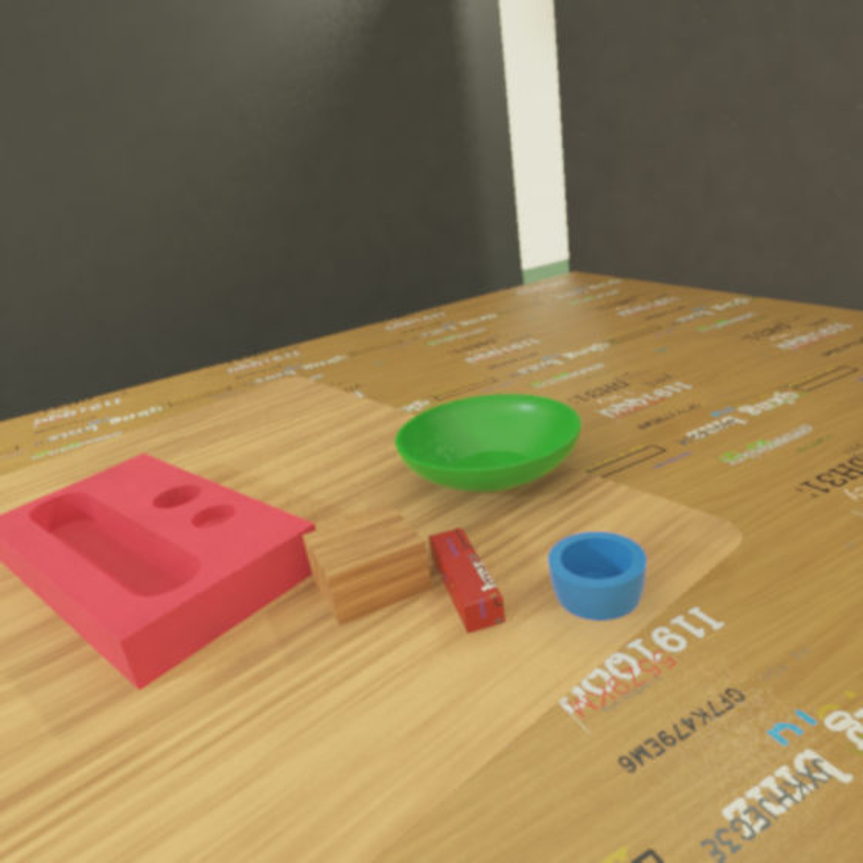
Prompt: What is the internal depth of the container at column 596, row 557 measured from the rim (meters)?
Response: 0.016 m

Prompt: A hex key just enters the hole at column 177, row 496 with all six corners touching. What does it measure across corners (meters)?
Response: 0.026 m

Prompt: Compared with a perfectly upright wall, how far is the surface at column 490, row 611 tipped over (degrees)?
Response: 0 degrees

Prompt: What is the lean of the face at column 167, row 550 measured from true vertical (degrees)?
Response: 1 degree

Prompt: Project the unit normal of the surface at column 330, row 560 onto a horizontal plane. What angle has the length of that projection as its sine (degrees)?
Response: 1 degree

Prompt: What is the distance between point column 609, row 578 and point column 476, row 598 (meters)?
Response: 0.051 m

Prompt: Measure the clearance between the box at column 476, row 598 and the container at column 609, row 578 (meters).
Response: 0.022 m

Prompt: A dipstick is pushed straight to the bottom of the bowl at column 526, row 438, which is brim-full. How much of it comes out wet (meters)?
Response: 0.026 m

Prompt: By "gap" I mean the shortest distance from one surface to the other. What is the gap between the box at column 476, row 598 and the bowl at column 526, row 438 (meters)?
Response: 0.031 m

